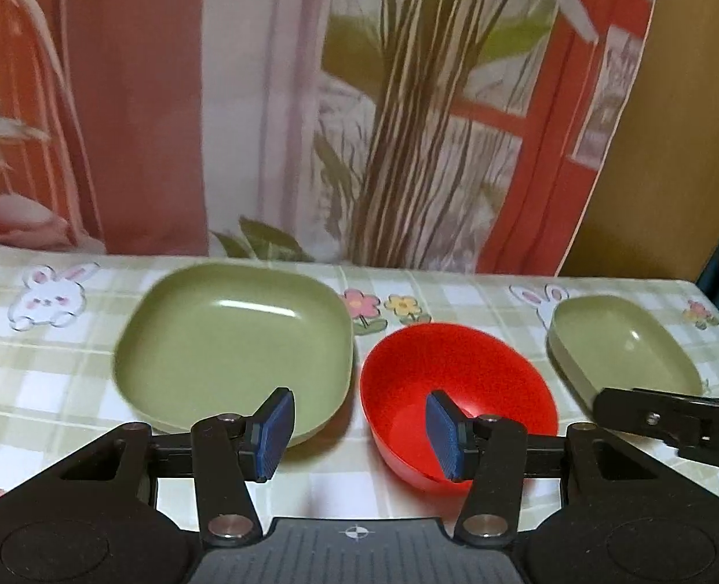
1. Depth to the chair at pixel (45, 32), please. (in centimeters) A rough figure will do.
22 cm.
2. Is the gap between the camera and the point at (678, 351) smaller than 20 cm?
No.
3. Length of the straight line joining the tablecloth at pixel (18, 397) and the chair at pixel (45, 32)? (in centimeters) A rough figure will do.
27 cm.
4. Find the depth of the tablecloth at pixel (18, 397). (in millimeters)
222 mm.
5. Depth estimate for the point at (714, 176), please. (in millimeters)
415 mm.
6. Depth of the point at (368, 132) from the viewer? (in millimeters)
353 mm.
